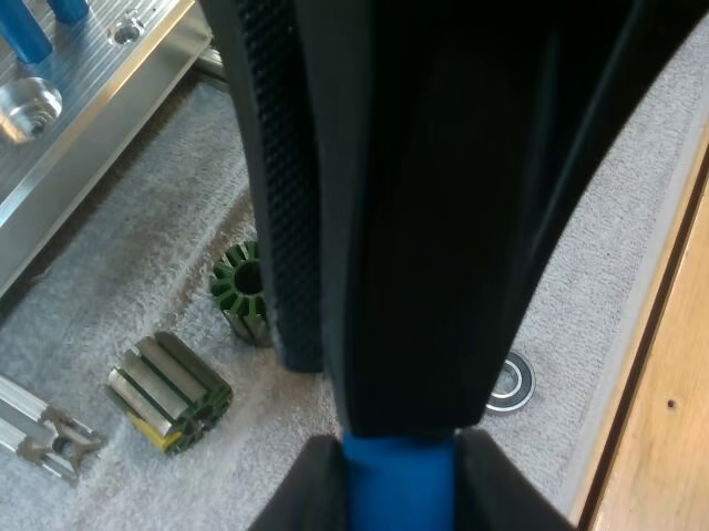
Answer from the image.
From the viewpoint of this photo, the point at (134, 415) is 11.6 inches away.
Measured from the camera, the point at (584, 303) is 13.3 inches away.
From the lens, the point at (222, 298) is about 12.1 inches away.
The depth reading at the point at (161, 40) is 14.1 inches.
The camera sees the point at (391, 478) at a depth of 3.4 inches.
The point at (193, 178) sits 15.1 inches from the camera.
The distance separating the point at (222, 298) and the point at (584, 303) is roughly 6.9 inches.
